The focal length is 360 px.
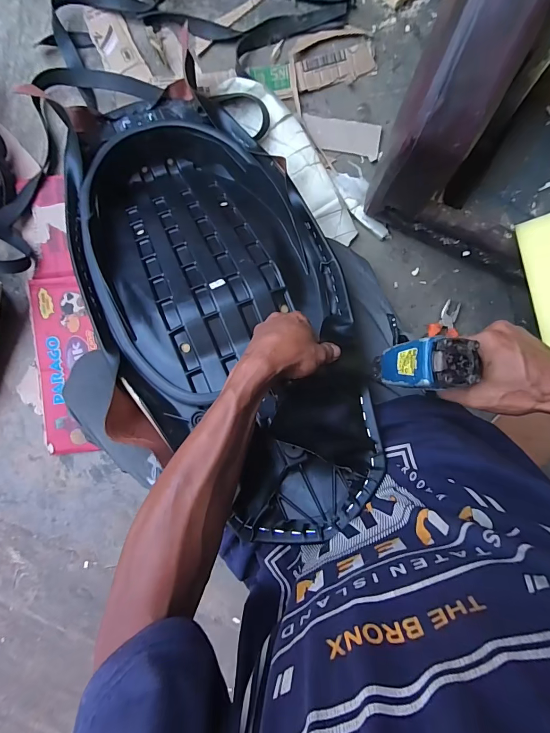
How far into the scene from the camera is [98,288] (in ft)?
1.661

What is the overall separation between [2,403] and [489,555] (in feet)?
2.865

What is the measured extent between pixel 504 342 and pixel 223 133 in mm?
559

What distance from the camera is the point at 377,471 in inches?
16.84

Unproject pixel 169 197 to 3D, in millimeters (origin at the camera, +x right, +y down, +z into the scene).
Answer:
(-187, -299, 635)

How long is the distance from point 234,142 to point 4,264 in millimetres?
544

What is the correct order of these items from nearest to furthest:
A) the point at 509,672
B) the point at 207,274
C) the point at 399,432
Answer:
the point at 509,672
the point at 399,432
the point at 207,274

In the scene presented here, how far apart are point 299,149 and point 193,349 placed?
1.550ft

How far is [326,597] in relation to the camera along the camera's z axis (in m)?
0.262

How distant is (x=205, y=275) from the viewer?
514 millimetres

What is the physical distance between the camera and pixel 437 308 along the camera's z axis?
2.392 ft

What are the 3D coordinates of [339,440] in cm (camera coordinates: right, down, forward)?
(7.8, 9.0, 42.9)

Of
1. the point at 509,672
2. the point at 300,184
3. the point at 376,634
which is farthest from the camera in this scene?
the point at 300,184

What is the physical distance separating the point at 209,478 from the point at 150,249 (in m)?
0.409

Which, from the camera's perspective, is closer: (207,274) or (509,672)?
(509,672)

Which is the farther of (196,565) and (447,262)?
(447,262)

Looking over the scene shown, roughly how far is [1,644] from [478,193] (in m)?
1.257

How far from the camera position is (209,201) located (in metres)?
0.615

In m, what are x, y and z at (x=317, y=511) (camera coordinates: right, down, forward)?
(0.049, 0.168, 0.410)

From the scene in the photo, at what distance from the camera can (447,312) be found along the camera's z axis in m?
0.716

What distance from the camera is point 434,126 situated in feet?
1.295

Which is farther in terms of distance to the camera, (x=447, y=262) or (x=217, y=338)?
(x=447, y=262)

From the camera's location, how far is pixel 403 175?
49.0 cm
